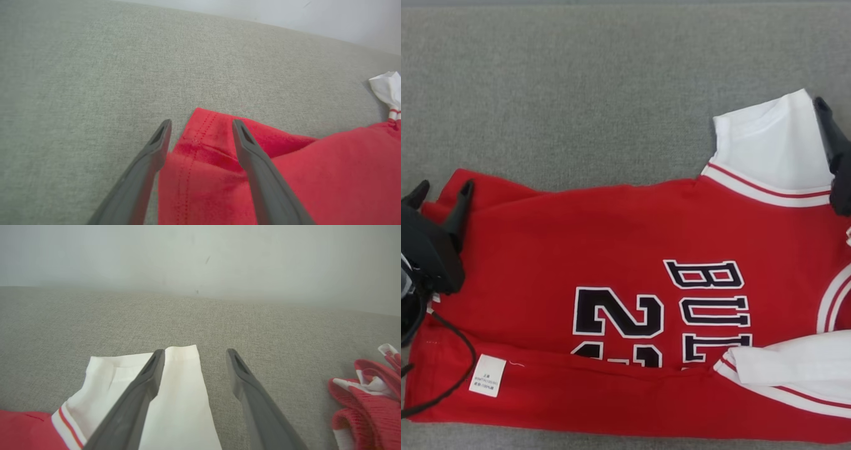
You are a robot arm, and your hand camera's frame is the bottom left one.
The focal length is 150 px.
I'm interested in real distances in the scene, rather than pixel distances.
**Question:** how far between the spot at pixel x=337, y=415 and the spot at pixel x=223, y=338
Roughly is fine.
**Answer:** Roughly 132 mm.

**Question:** Is distance camera to the white sleeve near x=181, y=400 smaller than 360 mm? Yes or no?
**Answer:** Yes.

**Question:** Which object has the greater depth, the spot at pixel x=365, y=330 or the spot at pixel x=29, y=295?
**Answer:** The spot at pixel x=29, y=295.

**Question:** Which object, the spot at pixel x=337, y=415 or the spot at pixel x=96, y=241, has more distance to the camera?
**Answer:** The spot at pixel x=96, y=241.

